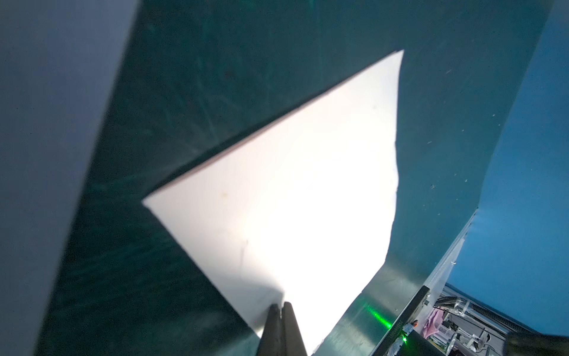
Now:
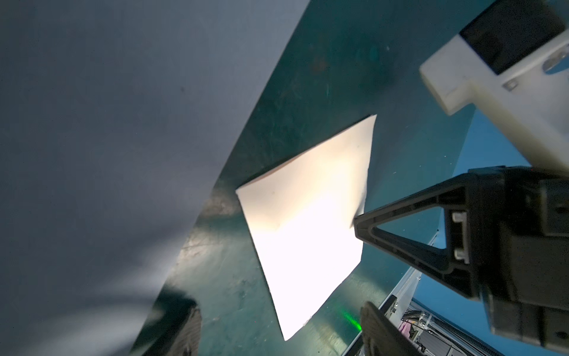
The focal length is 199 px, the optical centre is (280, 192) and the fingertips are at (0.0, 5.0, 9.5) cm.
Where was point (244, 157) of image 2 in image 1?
[144, 136]
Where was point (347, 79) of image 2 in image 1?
out of view
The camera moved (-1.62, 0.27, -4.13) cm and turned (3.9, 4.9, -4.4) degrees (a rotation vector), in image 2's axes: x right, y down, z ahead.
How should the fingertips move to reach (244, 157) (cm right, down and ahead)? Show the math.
In image 1: (144, 136)
Lens distortion: small
Without the rotation = (144, 136) rotated by (-3.9, -4.9, 4.4) degrees = (125, 136)
Parallax in x = 125 - 244 = -119 px
Pixels from centre = 125 - 280 = -155 px
Depth = (focal length * move right - pixels from centre * move ahead) / parallax = (199 * (-1.62) - (-155) * (-4.13)) / (-119) = (-322.38 - 640.15) / (-119) = -962.53 / (-119) = 8.1 cm
Right of the camera = (x - centre x) * depth / focal length = (244 - 280) * 8.1 / 199 = -1.5 cm
Down from the camera = (y - centre y) * depth / focal length = (157 - 192) * 8.1 / 199 = -1.4 cm
Offset = (right, down, depth) - fingertips = (-1.5, -1.4, 8.1) - (0.0, 5.0, 9.5) = (-1.5, -6.4, -1.4) cm
Between the fingers? no
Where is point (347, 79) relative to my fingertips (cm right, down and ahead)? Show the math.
In image 1: out of view, so can't triangulate
Depth: about 10.3 cm
Right of the camera: about 3.5 cm
Down from the camera: about -5.5 cm
Offset = (right, down, depth) - fingertips = (3.5, -5.5, 10.3) - (0.0, 5.0, 9.5) = (3.5, -10.5, 0.8) cm
Between the fingers? no
